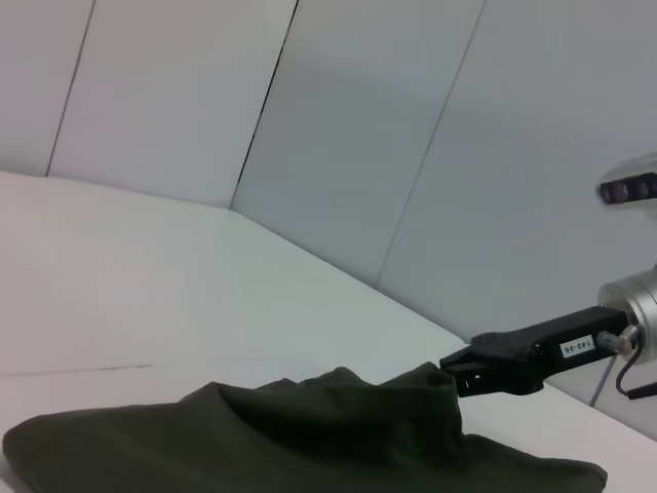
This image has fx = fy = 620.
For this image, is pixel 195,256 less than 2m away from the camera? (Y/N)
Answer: Y
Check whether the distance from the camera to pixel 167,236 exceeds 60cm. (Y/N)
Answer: Y
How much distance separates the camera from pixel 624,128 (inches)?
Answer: Looks like 32.9in.
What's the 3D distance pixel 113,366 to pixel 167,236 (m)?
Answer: Around 0.439m, point to point.
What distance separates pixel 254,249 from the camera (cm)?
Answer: Its depth is about 101.4cm.
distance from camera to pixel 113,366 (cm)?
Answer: About 47.5cm from the camera.
